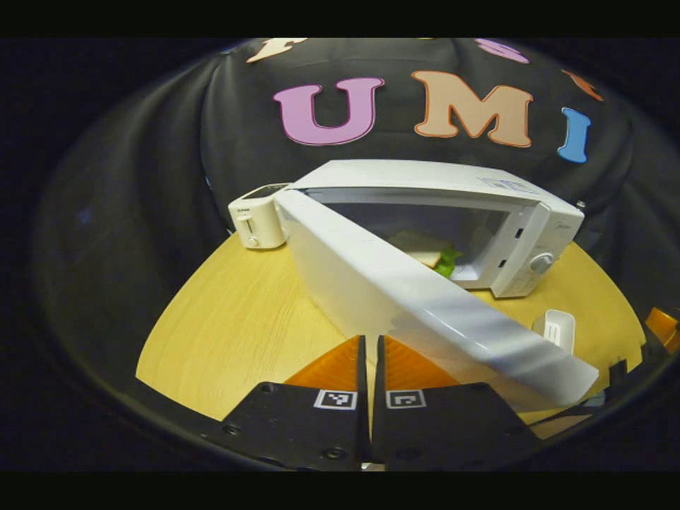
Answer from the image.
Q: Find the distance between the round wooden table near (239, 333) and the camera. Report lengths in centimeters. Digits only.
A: 35
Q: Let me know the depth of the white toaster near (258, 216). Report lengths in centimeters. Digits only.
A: 51
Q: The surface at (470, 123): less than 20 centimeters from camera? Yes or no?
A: no
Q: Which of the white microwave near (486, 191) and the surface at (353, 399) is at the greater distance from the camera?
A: white microwave near (486, 191)
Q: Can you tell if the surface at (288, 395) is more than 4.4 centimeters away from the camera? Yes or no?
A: yes
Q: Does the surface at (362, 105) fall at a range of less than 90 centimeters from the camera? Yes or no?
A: yes
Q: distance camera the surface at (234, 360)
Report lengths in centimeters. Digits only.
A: 30
